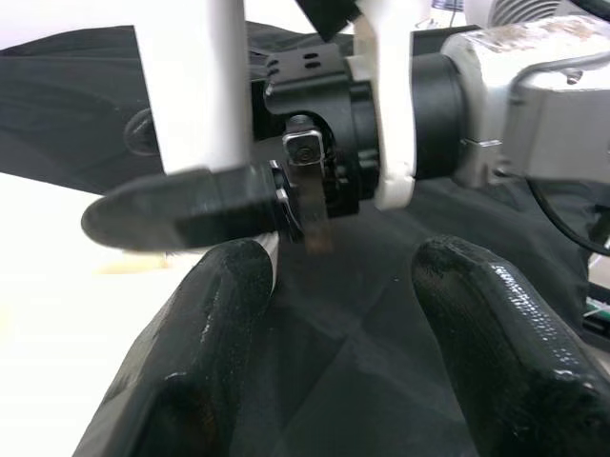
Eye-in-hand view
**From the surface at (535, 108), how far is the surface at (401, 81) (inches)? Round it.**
I get 2 inches.

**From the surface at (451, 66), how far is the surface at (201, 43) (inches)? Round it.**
I get 3 inches.

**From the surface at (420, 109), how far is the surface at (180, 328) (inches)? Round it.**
I get 4 inches.

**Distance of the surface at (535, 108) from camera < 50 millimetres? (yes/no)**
No

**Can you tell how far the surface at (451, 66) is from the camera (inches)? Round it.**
The camera is 5 inches from the surface at (451, 66).

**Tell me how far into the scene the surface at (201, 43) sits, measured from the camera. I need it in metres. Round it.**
That's 0.11 metres.

